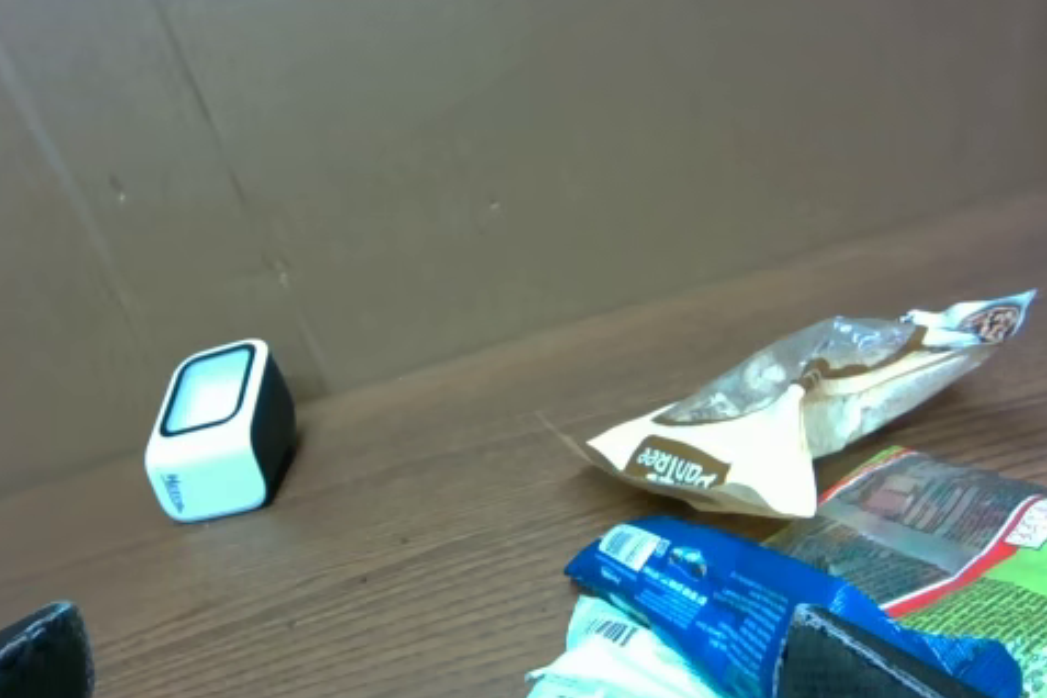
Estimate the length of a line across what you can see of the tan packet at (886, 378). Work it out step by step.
Physical size: about 17.3 cm
Edges: (669, 492), (1025, 307)
Apparent size = sqrt((1025 - 669)^2 + (492 - 307)^2) = 401 px
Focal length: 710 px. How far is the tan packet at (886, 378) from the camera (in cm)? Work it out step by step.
Depth = focal length * physical size / apparent size = 710 * 17.3 / 401 = 30.6 cm
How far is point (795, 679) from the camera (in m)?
0.091
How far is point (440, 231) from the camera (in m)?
0.607
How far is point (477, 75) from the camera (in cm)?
55.3
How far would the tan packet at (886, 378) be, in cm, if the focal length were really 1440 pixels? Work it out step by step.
Depth = focal length * physical size / apparent size = 1440 * 17.3 / 401 = 62.1 cm
